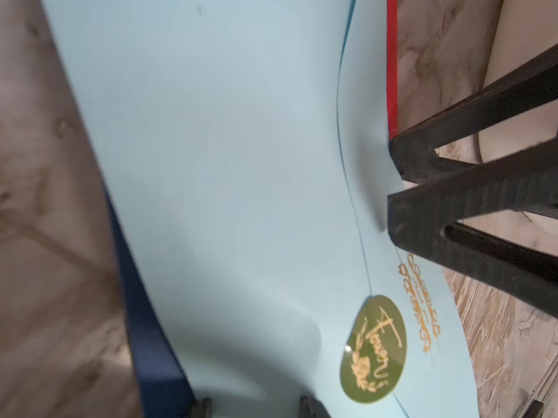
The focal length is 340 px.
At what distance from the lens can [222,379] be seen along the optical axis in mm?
87

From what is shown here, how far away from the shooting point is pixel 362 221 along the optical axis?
0.120 meters

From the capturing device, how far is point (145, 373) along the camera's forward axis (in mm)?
77

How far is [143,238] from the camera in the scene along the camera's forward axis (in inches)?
2.80

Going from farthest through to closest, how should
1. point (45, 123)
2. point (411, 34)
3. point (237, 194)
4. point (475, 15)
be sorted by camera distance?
point (475, 15) > point (411, 34) > point (237, 194) > point (45, 123)

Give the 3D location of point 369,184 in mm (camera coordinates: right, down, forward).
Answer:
(31, -8, 122)

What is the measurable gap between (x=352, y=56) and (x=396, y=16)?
0.035 metres

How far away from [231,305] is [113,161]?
4.3 cm

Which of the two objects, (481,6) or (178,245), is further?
(481,6)

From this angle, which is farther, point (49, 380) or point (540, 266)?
point (540, 266)

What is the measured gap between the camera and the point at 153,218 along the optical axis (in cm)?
7.2

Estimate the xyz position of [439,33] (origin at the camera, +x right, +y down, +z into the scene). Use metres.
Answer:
(0.069, -0.070, 0.155)

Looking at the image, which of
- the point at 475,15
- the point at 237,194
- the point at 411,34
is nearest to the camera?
the point at 237,194

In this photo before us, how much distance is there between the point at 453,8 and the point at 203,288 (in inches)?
6.30

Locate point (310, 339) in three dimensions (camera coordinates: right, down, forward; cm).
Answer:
(0.9, 3.8, 10.5)

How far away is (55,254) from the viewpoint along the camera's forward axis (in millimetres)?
64

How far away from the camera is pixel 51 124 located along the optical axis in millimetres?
61

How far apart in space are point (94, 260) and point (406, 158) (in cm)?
10.5

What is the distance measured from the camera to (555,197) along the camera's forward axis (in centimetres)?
7.8

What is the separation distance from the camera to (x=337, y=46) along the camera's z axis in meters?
0.101

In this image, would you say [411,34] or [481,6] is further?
[481,6]

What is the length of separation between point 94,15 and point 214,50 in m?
0.024

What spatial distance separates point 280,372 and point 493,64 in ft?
0.605
